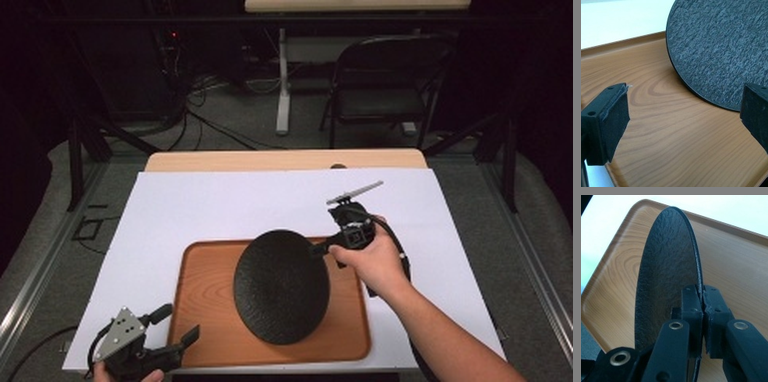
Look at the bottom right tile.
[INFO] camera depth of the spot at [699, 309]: 80 mm
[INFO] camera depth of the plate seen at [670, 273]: 170 mm
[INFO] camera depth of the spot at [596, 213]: 424 mm
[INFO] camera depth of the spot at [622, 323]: 298 mm
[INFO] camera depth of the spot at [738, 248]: 222 mm
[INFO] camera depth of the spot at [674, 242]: 160 mm
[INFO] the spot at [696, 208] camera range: 277 mm
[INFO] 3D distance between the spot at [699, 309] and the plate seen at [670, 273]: 95 mm
